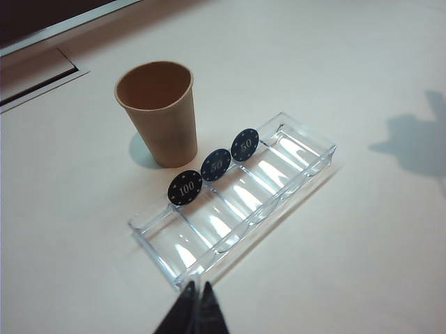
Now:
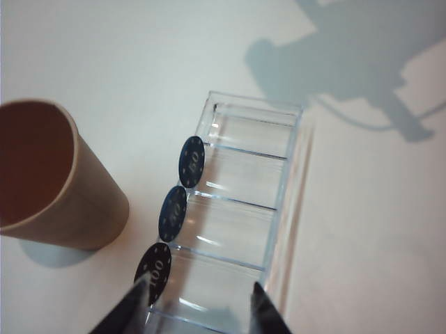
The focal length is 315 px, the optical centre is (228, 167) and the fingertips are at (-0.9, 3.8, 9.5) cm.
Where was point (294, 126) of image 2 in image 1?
[321, 156]
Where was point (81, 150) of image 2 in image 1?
[188, 95]
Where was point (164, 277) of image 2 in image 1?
[190, 197]
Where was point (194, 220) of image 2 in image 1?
[227, 180]
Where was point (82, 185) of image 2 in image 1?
[178, 112]
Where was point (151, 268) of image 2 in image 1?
[186, 181]
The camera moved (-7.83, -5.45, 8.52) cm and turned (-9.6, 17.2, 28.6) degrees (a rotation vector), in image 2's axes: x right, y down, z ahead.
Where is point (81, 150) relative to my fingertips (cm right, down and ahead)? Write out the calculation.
Same point in image 1: (188, 95)
Lens distortion: small
With the camera's turn undone = (188, 95) rotated by (9.6, -17.2, -28.6) degrees = (34, 86)
Shift in y = 86 - 150 = -64 px
Pixels from centre = 86 - 167 = -81 px
Depth = (focal length * move down - pixels from centre * move ahead) / shift = (315 * (-5.45) - (-81) * 8.52) / (-64) = (-1716.75 - (-690.12)) / (-64) = -1026.63 / (-64) = 16.0 cm
Right of the camera = (x - centre x) * depth / focal length = (81 - 228) * 16.0 / 315 = -7.5 cm
Down from the camera = (y - centre y) * depth / focal length = (150 - 167) * 16.0 / 315 = -0.9 cm
Offset = (right, down, depth) - fingertips = (-7.5, -0.9, 16.0) - (-0.9, 3.8, 9.5) = (-6.6, -4.7, 6.5) cm
If I closed now, would that point be between the fingertips? no
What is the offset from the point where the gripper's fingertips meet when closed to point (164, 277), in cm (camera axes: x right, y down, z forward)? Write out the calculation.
Same point in image 1: (190, 197)
Lens distortion: small
With the camera's turn undone = (190, 197) rotated by (9.6, -17.2, -28.6) degrees = (100, 186)
Shift in y = 186 - 277 = -91 px
Pixels from centre = 186 - 167 = 19 px
Depth = (focal length * move down - pixels from centre * move ahead) / shift = (315 * (-5.45) - 19 * 8.52) / (-91) = (-1716.75 - 161.88) / (-91) = -1878.63 / (-91) = 20.6 cm
Right of the camera = (x - centre x) * depth / focal length = (164 - 228) * 20.6 / 315 = -4.2 cm
Down from the camera = (y - centre y) * depth / focal length = (277 - 167) * 20.6 / 315 = 7.2 cm
Offset = (right, down, depth) - fingertips = (-4.2, 7.2, 20.6) - (-0.9, 3.8, 9.5) = (-3.3, 3.4, 11.1) cm
If I closed now, would that point be between the fingertips? no
